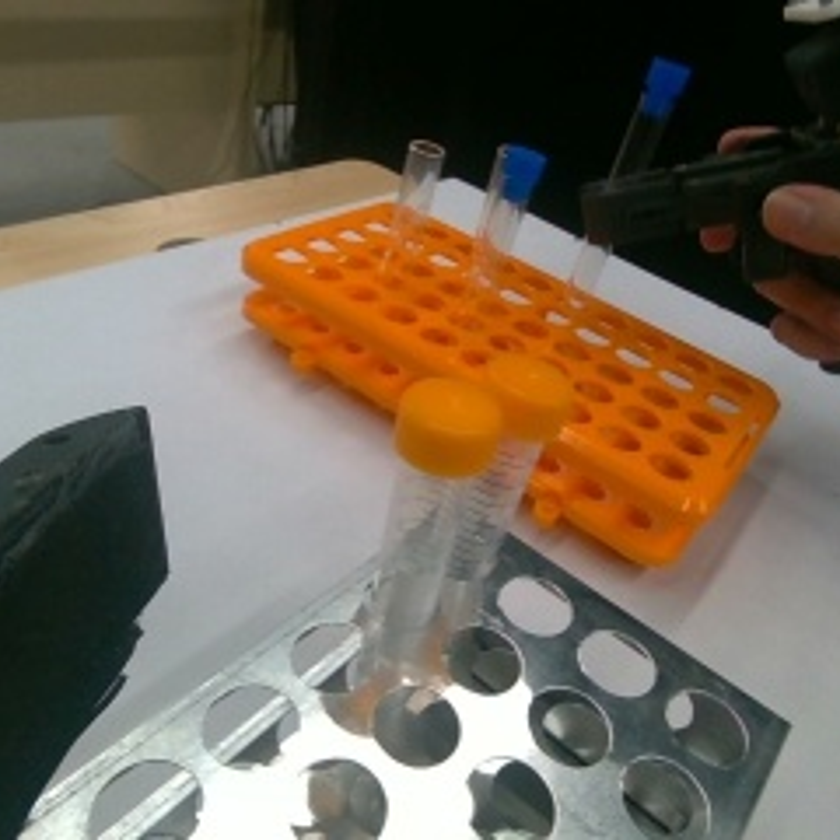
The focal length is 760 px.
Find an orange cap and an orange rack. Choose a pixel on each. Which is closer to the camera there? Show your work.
Orange cap: at (446, 425), depth ≈ 14.8 cm
Orange rack: at (376, 309), depth ≈ 33.9 cm
Comparison: 14.8 < 33.9
Closer to the camera: orange cap
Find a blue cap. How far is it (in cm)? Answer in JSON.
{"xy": [670, 78], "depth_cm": 31.3}
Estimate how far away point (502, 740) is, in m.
0.16
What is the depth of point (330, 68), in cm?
138.3
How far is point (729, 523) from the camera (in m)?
0.35
